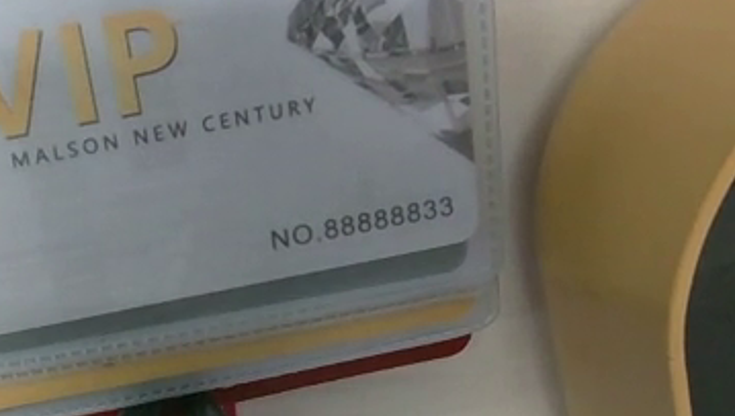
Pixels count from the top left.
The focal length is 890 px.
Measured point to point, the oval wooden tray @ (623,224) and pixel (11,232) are 3 inches apart.
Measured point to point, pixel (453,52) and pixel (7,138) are 2 inches apart.
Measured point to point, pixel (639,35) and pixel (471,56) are 1 inch apart.
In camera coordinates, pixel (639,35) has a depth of 5 inches.
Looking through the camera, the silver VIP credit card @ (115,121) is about 4 inches away.
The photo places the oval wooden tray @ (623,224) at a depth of 5 inches.
